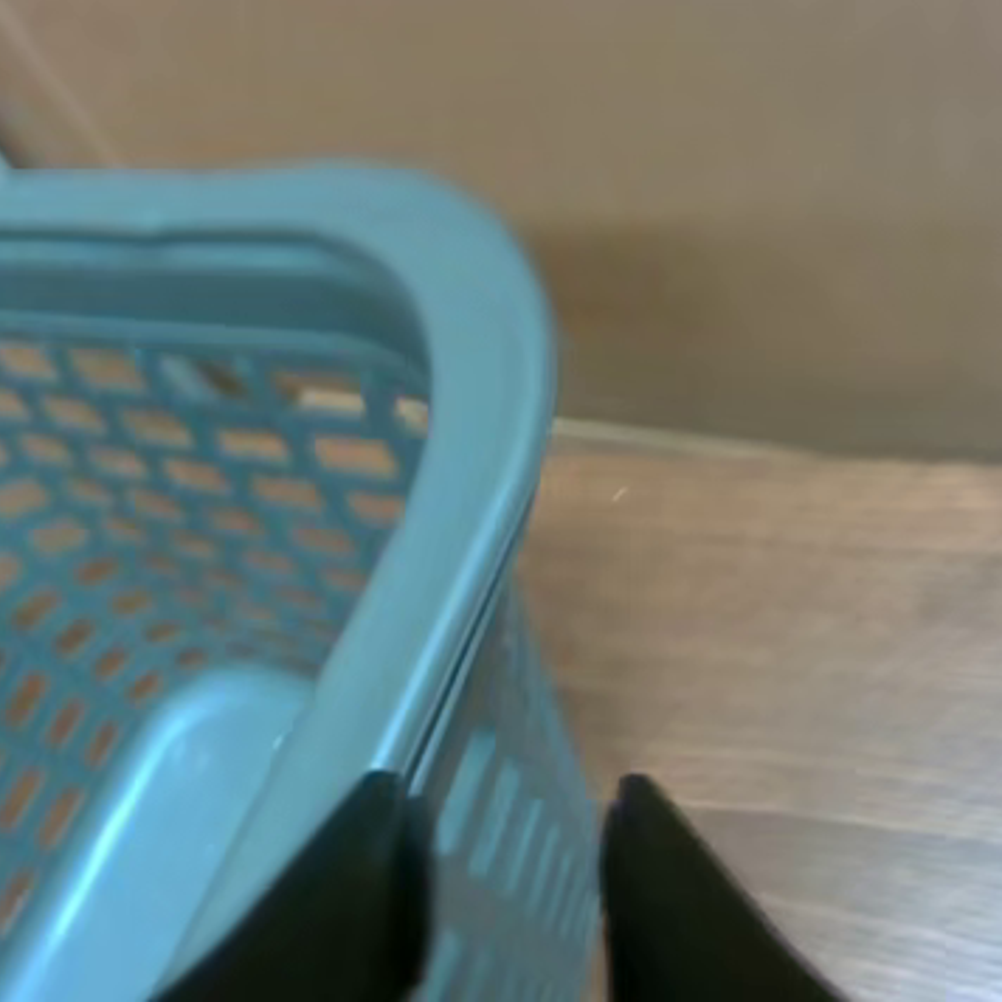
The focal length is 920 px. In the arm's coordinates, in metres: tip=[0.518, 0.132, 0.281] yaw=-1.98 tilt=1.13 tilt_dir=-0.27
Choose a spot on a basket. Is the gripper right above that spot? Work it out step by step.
Basket: at (74, 440)
Where the gripper would land: below the picture
Error right in the picture ≈ -0.168 m
Error up in the picture ≈ 0.164 m
Picture right, in the arm's axes = (cos(yaw), sin(yaw)) = (cos(-1.98), sin(-1.98)) = (-0.398, -0.917)
Picture up, in the arm's axes = (-sin(yaw), cos(yaw)) = (0.917, -0.398)
Move = error right * picture right + error up * picture up = -0.168 * (-0.398, -0.917) + 0.164 * (0.917, -0.398) = (0.217, 0.089) m
Target = tip + move = (0.518, 0.132) + (0.217, 0.089) = (0.735, 0.221) m
Distance to move = sqrt(0.217^2 + 0.089^2) = 0.235 m
Lined up (within 0.02 m)? 0.235 >= 0.02, so no
